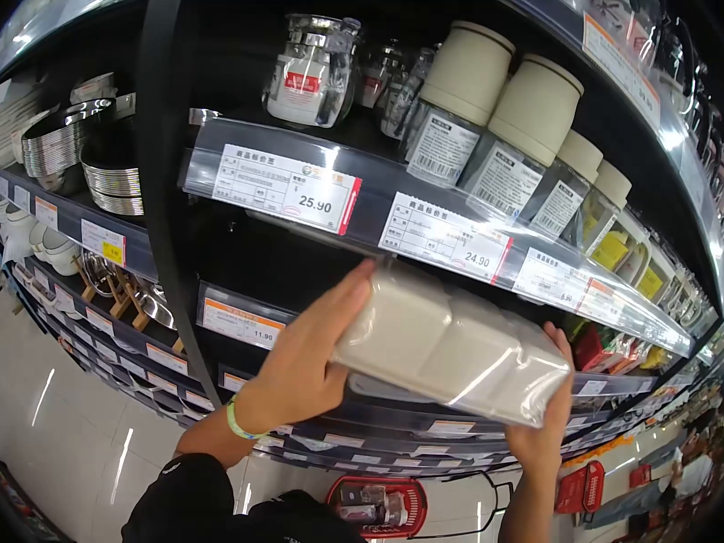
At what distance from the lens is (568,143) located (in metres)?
0.149

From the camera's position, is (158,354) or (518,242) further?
(158,354)

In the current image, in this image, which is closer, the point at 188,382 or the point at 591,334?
the point at 591,334

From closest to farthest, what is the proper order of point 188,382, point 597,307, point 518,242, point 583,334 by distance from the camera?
point 518,242 → point 597,307 → point 583,334 → point 188,382

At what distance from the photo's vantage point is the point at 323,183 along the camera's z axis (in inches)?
6.57

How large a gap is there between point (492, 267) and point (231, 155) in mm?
199

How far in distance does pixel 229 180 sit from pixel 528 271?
23.0cm

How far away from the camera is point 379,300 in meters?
0.194

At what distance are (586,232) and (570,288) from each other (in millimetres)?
78

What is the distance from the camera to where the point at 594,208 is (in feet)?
0.777

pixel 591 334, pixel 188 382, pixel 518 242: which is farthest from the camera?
pixel 188 382

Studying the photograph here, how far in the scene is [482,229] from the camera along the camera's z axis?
0.594 feet

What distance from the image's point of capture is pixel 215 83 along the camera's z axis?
0.274m

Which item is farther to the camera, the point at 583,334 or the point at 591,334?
the point at 583,334

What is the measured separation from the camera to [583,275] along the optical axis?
0.646ft

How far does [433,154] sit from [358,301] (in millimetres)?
118

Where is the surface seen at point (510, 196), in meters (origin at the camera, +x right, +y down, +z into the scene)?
(0.104, -0.052, 0.171)

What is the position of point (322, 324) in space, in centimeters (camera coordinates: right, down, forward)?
(-2.7, 3.6, 18.9)

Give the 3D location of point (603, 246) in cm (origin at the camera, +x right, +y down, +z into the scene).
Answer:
(26.7, -2.4, 21.9)

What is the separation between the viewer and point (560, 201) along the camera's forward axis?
0.173m

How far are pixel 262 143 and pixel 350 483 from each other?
4.325 ft

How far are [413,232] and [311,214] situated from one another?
0.067 meters

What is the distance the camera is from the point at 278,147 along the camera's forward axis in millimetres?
158
